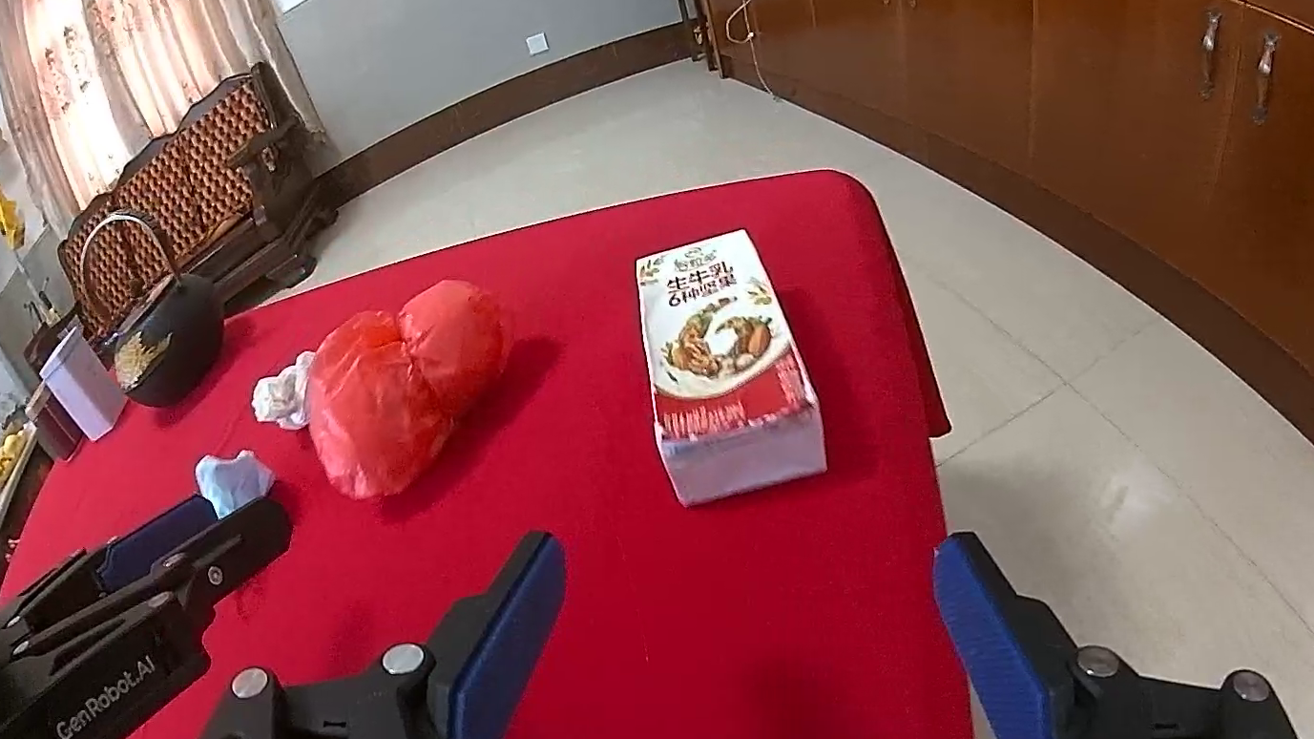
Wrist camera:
### The red-and-white carton at [733, 400]: how wide (metres)?
About 0.050 metres.

### Can you estimate how far the red-and-white carton at [733, 400] is from the red plastic bag at [388, 387] (metres)?
About 0.147 metres.

### Would you say the red-and-white carton at [733, 400] or the red plastic bag at [388, 387] is farther from the camera?
The red plastic bag.

